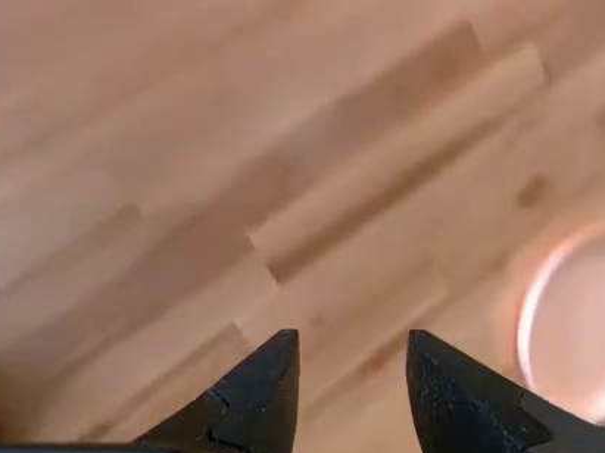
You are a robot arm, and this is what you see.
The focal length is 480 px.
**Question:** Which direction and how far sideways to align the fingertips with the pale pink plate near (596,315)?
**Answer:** 257 millimeters right.

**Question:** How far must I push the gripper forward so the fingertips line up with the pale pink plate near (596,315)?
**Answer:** About 315 millimeters.

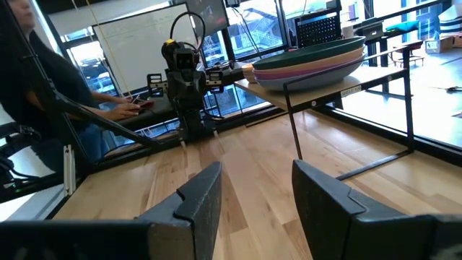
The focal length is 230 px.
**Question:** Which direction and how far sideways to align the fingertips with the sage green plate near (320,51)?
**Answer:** 110 millimeters right.

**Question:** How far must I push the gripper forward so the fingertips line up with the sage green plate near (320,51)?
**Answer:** About 255 millimeters.

